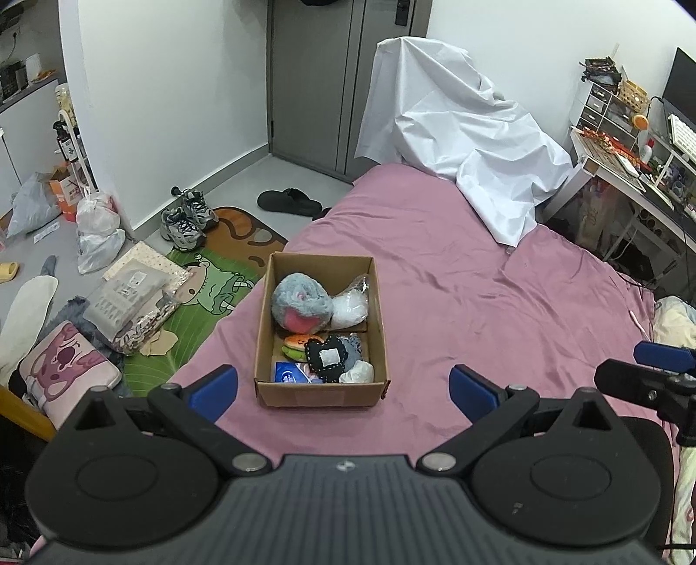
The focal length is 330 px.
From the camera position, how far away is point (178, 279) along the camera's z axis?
1045 mm

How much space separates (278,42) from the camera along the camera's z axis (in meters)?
1.186

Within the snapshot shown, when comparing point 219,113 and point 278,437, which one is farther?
point 219,113

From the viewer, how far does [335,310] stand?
1.502 ft

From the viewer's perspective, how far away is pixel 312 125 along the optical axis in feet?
4.703

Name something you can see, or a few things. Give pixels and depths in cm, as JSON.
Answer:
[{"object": "pink bedsheet", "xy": [478, 313], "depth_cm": 52.0}]

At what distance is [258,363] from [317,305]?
119 mm

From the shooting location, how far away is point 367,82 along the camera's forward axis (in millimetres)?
1146

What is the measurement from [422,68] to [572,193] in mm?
539

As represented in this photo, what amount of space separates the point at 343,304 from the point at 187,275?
2.743 ft

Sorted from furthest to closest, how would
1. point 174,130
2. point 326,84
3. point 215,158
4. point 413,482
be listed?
1. point 215,158
2. point 326,84
3. point 174,130
4. point 413,482

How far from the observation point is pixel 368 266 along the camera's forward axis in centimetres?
46.6

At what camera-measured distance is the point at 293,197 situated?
53.62 inches

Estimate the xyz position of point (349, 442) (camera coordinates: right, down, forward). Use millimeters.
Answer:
(7, 197, 387)

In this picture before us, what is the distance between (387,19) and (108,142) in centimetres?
113.8

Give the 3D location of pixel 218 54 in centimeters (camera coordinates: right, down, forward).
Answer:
(-53.6, -99.9, 102.4)

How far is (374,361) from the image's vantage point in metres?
0.423

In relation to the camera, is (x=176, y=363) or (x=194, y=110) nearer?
(x=176, y=363)
